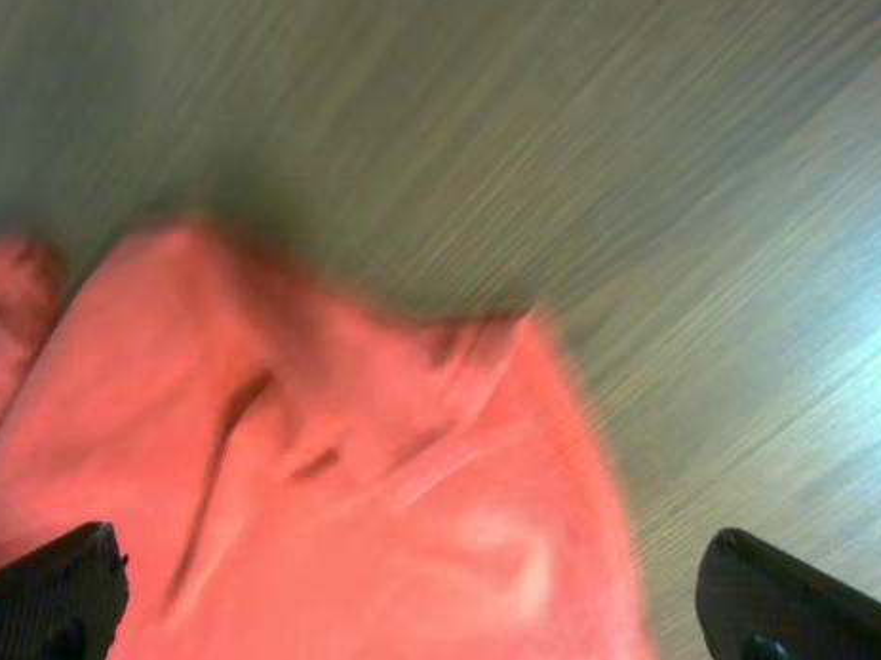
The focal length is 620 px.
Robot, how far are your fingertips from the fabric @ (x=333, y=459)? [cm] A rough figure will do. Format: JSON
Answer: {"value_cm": 19}
